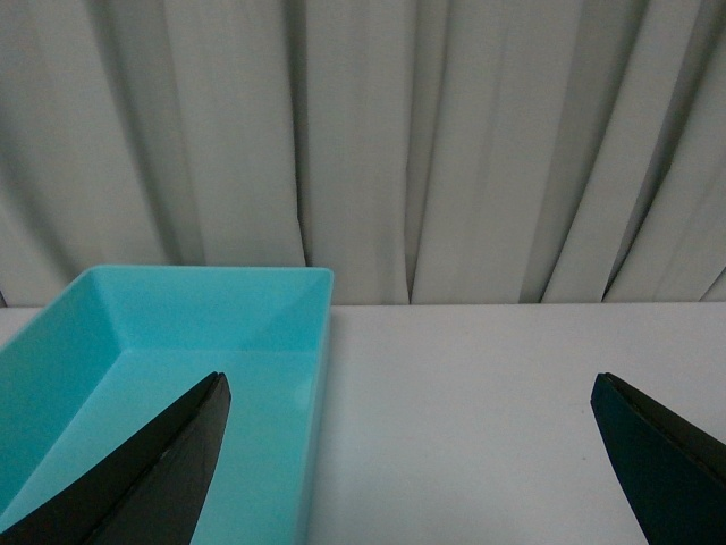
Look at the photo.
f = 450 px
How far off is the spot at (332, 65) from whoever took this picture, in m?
0.401 m

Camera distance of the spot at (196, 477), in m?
0.085 m

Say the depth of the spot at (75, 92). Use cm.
40.1 cm

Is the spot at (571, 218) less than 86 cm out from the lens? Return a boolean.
true

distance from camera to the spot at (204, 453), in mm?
87 mm

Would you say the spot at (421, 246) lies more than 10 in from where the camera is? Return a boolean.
true

